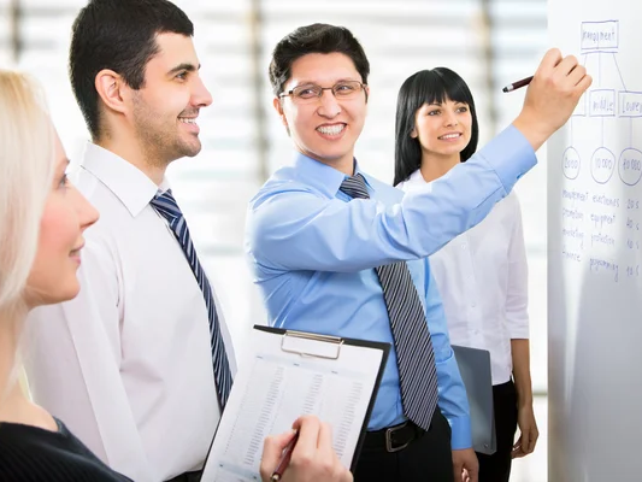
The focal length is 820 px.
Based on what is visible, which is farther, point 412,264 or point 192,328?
point 412,264

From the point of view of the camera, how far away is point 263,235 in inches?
72.3

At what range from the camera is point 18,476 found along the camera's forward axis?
90 cm

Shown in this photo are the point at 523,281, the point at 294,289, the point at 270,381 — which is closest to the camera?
the point at 270,381

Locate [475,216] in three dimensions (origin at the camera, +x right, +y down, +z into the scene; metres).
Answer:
(0.30, -0.05, 1.60)

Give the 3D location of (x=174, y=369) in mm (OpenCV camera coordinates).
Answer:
(-274, 239, 1530)

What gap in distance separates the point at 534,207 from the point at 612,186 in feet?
8.97

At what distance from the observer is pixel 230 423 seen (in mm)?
1462

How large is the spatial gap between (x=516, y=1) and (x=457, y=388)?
2.93 meters

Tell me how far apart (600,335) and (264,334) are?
2.94 feet

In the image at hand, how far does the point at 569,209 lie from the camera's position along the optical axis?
2121 mm

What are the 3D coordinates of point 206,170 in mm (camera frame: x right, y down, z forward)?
(-610, -376, 4379)

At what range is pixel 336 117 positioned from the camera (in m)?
1.94

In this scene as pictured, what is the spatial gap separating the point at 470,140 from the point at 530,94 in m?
1.22

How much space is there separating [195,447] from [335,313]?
46cm

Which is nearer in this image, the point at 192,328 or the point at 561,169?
the point at 192,328

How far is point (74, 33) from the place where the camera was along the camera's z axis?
1.65 meters

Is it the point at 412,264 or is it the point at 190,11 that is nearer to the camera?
the point at 412,264

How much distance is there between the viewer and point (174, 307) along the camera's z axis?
5.09 feet

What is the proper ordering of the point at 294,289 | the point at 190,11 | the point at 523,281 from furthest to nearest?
the point at 190,11 > the point at 523,281 > the point at 294,289

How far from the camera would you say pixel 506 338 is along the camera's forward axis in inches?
100

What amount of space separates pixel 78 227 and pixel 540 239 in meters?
3.86

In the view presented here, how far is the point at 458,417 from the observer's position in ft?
6.90
